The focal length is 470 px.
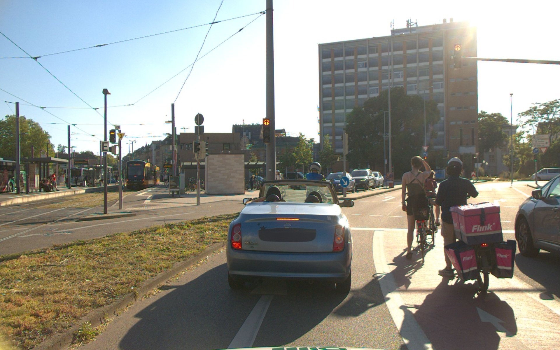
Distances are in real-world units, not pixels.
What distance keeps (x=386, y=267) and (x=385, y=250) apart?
1665mm

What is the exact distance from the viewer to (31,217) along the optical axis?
1898cm

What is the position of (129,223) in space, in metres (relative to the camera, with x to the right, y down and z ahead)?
(-4.96, 1.55, 15.05)

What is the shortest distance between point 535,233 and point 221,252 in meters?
5.87

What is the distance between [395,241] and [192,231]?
185 inches

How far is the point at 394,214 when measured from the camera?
1758 cm

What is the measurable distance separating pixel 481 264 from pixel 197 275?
402cm

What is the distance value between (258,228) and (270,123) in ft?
35.2

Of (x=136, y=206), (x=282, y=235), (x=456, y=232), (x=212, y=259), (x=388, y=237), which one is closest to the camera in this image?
(x=282, y=235)

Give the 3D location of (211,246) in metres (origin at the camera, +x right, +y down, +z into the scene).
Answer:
(-1.38, 1.36, 8.97)

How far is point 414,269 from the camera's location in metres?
7.66

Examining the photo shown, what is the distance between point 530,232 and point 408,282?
3737 millimetres

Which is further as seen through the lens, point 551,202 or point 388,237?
point 388,237

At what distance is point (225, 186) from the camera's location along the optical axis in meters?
34.5

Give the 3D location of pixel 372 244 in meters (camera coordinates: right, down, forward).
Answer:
(1.90, 1.50, 10.22)

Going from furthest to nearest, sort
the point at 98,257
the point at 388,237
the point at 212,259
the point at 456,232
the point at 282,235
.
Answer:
the point at 388,237 → the point at 212,259 → the point at 98,257 → the point at 456,232 → the point at 282,235

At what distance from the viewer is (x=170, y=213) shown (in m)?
19.3

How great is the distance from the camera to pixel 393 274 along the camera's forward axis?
734 cm

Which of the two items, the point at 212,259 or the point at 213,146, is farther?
the point at 213,146

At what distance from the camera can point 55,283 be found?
6067mm

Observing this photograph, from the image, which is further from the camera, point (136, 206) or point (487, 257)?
point (136, 206)

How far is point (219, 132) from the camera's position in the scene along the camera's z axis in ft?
236

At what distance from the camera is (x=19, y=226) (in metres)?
15.4
